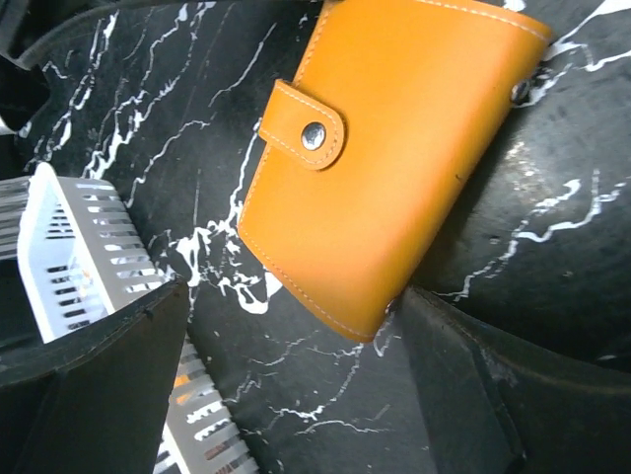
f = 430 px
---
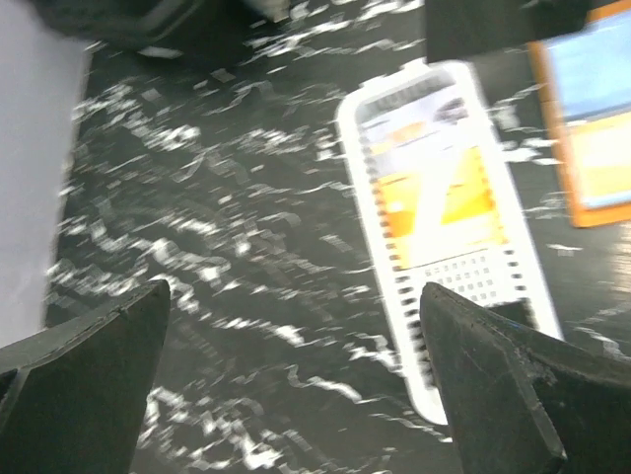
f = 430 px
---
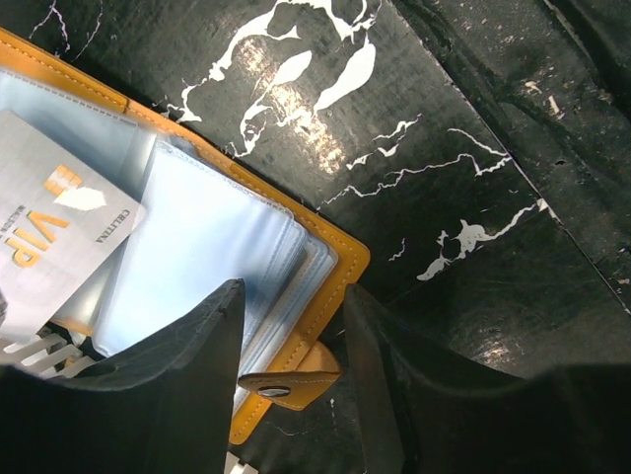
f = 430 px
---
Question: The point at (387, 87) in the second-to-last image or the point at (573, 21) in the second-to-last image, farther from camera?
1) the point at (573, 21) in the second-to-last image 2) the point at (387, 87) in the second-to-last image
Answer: 2) the point at (387, 87) in the second-to-last image

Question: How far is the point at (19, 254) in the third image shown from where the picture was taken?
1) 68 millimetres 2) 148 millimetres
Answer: 2) 148 millimetres

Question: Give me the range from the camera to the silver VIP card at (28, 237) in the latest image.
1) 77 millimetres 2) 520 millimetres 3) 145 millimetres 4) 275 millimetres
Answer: 3) 145 millimetres

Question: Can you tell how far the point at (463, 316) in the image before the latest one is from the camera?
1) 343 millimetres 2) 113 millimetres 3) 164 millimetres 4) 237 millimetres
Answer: 2) 113 millimetres

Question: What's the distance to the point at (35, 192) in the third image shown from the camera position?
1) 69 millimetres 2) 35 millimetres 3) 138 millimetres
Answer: 3) 138 millimetres

